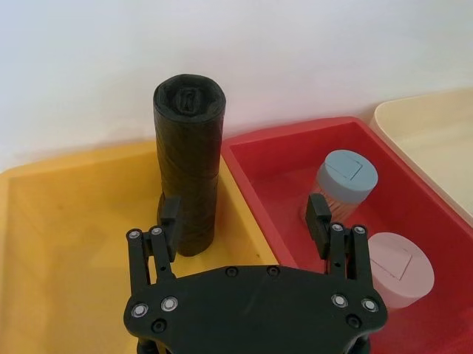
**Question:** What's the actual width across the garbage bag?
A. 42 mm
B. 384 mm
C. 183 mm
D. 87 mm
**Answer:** A.

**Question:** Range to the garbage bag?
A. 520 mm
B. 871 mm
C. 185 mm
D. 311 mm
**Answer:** C.

